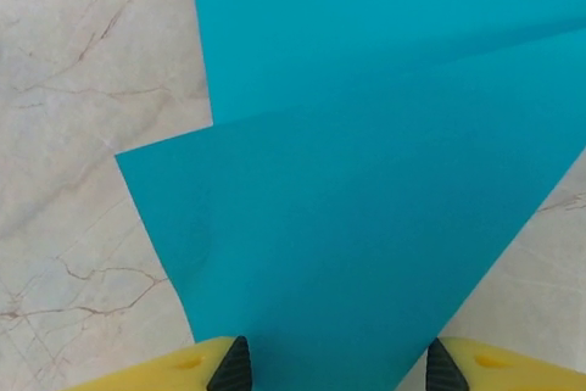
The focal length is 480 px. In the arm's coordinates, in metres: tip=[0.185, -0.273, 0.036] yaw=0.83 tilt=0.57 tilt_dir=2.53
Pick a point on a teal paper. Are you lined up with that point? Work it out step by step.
Teal paper: pixel (419, 51)
Where the gripper would land: (343, 340)
Error right in the picture ≈ 0.019 m
Error up in the picture ≈ 0.069 m
Picture right, in the arm's axes = (cos(yaw), sin(yaw)) = (cos(0.83), sin(0.83)) = (0.675, 0.738)
Picture up, in the arm's axes = (-sin(yaw), cos(yaw)) = (-0.738, 0.675)
Move = error right * picture right + error up * picture up = 0.019 * (0.675, 0.738) + 0.069 * (-0.738, 0.675) = (-0.038, 0.061) m
Goal = tip + move = (0.185, -0.273) + (-0.038, 0.061) = (0.147, -0.212) m
Length of the move = sqrt((-0.038)^2 + 0.061^2) = 0.072 m
Lined up (within 0.02 m)? 0.072 >= 0.02, so no
